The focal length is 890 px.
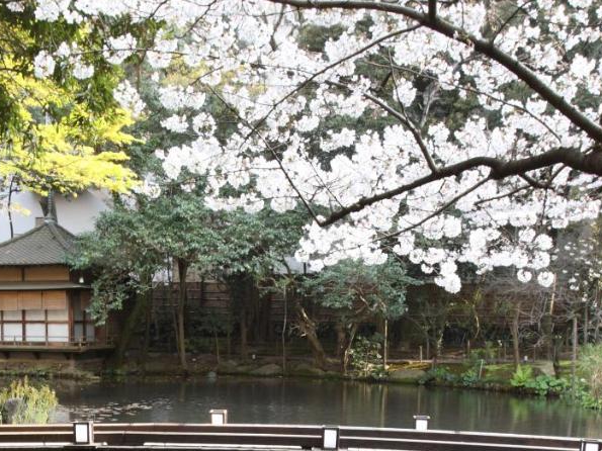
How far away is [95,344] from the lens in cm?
2098

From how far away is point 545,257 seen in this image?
907 centimetres

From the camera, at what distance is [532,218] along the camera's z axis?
26.5 ft

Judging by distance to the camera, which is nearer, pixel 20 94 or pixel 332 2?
pixel 332 2

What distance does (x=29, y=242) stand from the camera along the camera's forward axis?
68.5 ft

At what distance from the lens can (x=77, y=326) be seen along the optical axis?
21.0 meters

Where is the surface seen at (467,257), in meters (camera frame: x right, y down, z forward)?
(1.66, 0.31, 9.24)

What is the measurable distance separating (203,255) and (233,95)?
12213 millimetres

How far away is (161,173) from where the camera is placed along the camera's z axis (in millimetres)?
20043

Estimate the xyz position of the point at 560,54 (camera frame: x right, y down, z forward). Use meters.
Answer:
(2.48, -1.67, 8.81)

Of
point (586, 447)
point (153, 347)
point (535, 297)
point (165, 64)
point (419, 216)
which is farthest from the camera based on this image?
point (153, 347)

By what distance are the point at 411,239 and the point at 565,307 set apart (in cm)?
1050

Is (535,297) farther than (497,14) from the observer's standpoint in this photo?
Yes

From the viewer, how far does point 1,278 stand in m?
21.0

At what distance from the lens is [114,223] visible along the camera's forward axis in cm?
1938

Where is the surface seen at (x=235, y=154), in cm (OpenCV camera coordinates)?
(-47, -51, 631)

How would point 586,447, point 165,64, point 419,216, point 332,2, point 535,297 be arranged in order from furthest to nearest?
point 535,297, point 586,447, point 419,216, point 165,64, point 332,2

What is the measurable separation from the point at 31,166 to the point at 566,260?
11169mm

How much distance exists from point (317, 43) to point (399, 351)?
7269mm

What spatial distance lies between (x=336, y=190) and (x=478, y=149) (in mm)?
1991

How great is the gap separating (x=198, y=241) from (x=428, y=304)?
5.46 metres

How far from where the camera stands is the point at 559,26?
11.5m
